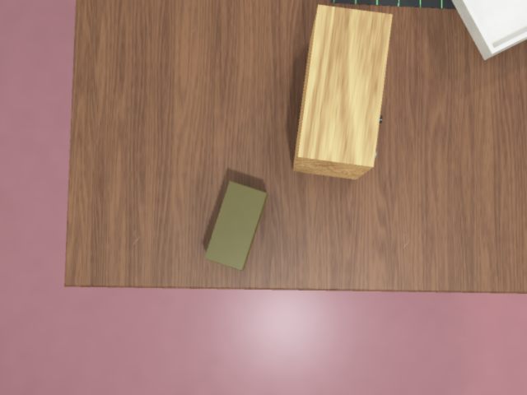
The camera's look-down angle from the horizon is 85°.
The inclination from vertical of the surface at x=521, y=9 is 90°.
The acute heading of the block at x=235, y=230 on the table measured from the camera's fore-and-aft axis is 19°.
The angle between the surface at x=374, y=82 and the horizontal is 0°.
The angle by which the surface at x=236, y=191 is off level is 0°.
